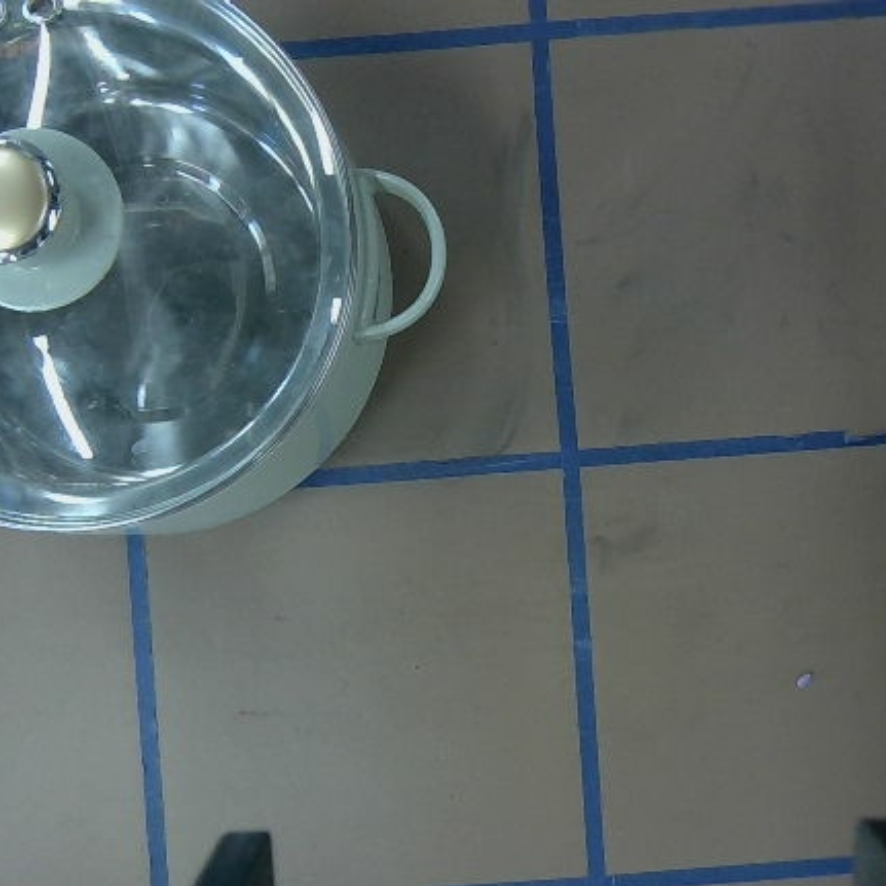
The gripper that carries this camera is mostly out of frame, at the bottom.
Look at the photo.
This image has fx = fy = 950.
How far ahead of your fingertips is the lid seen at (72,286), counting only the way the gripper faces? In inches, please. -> 8.1 in in the pointing direction.
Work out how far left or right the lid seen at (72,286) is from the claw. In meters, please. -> My estimate is 0.166 m left.
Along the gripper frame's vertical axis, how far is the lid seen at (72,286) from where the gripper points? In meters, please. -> It's 0.117 m up.
